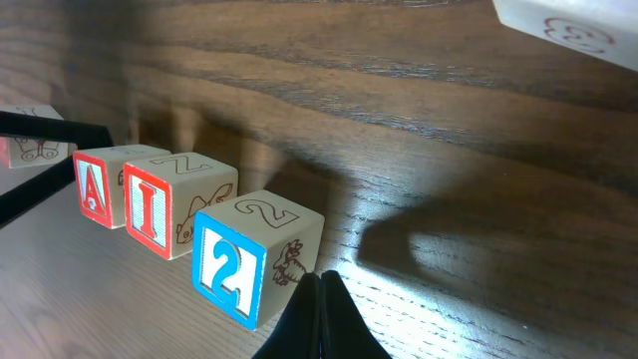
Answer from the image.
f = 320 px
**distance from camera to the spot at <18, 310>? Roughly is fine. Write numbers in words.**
fifteen inches

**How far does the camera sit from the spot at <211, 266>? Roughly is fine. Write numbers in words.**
four inches

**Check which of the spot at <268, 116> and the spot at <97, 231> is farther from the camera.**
the spot at <97, 231>

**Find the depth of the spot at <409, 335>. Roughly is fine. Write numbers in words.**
four inches

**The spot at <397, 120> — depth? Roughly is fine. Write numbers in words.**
four inches

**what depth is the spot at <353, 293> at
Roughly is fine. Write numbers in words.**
four inches

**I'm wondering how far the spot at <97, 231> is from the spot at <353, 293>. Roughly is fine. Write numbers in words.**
seven inches

